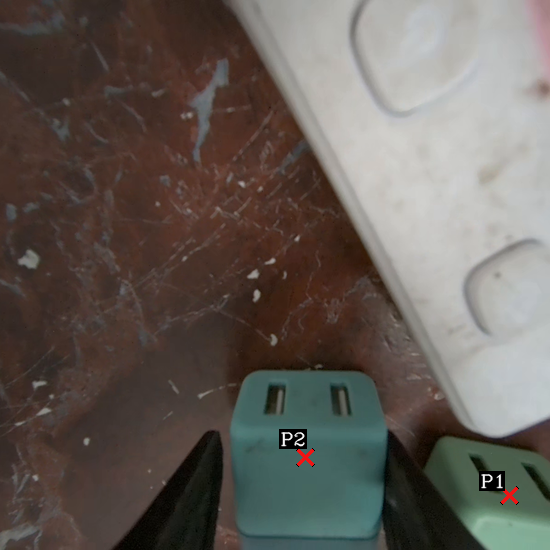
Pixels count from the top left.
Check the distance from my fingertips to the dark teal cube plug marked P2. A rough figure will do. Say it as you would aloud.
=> two centimetres
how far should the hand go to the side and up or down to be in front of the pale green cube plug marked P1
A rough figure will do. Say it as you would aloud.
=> six centimetres right and zero centimetres down
